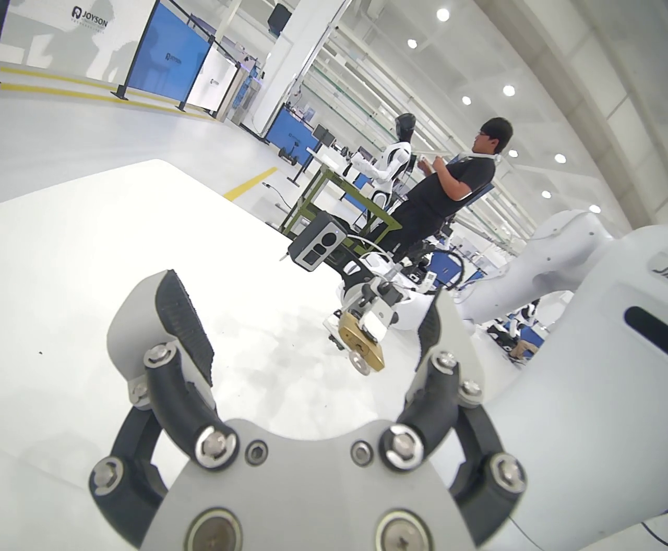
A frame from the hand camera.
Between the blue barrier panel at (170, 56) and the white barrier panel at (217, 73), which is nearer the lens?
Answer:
The blue barrier panel.
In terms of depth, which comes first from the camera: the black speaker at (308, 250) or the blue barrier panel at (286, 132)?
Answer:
The black speaker.
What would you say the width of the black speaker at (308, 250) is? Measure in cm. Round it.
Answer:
4 cm.
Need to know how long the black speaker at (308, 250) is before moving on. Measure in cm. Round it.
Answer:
7 cm.
